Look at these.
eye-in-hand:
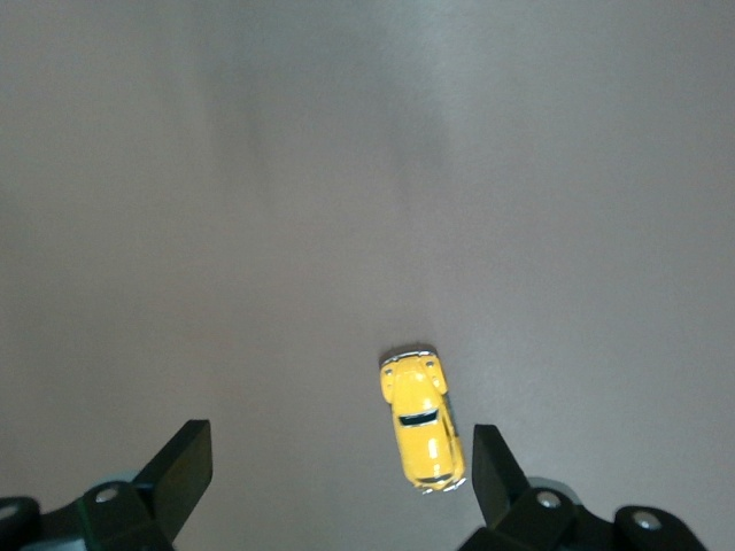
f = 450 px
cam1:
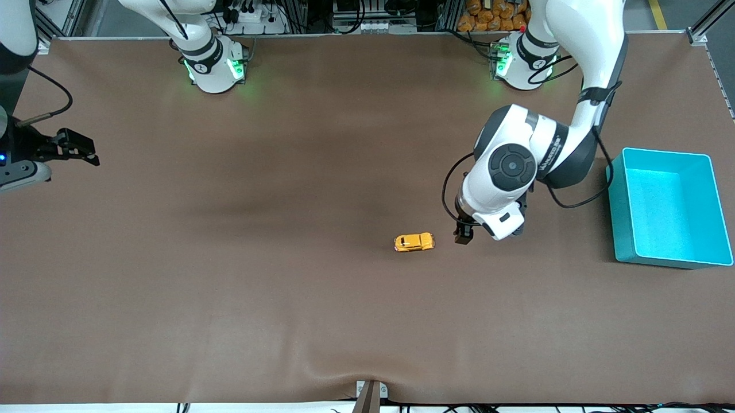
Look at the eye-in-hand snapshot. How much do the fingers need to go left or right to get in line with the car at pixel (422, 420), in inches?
Right 1.8 inches.
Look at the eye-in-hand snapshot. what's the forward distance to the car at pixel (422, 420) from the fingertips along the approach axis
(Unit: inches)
5.8 inches.
